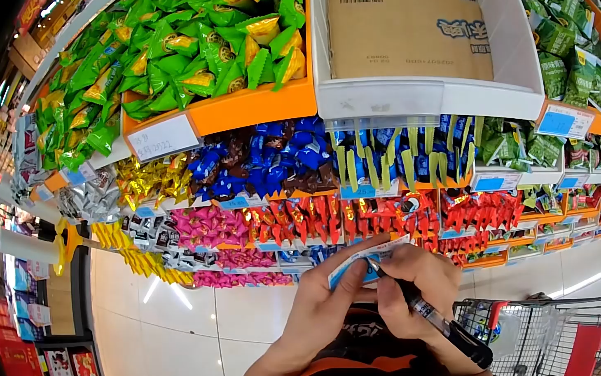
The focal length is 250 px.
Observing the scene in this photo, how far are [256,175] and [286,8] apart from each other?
229 millimetres

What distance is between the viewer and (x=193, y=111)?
8.30 inches

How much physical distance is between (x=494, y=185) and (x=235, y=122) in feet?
1.273

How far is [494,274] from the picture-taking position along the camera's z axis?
1.124m

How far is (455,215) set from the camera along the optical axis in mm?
453

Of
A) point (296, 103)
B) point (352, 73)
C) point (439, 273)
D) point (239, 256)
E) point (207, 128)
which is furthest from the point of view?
point (239, 256)

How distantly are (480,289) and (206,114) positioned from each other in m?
1.590

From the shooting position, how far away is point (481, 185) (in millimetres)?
327

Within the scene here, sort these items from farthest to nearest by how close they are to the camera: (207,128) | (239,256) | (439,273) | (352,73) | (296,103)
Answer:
(239,256) → (352,73) → (207,128) → (296,103) → (439,273)

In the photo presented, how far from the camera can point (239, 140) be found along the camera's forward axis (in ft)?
1.164

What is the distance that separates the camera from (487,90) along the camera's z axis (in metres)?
0.158

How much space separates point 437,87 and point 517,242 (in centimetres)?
75.2

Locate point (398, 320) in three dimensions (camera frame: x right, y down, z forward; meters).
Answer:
(0.071, 0.102, 0.164)

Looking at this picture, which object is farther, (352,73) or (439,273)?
(352,73)

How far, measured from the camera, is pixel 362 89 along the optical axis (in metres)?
0.185

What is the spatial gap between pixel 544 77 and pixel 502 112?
0.075m

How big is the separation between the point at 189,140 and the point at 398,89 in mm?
197

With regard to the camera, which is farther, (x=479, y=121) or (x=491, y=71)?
(x=479, y=121)

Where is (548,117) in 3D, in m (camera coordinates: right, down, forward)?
(0.234, -0.078, 0.150)

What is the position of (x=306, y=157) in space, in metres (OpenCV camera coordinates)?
(0.008, -0.039, 0.325)

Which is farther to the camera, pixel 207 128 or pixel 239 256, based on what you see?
pixel 239 256

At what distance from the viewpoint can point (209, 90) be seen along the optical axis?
194 millimetres

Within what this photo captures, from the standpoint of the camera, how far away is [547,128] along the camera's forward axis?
159mm
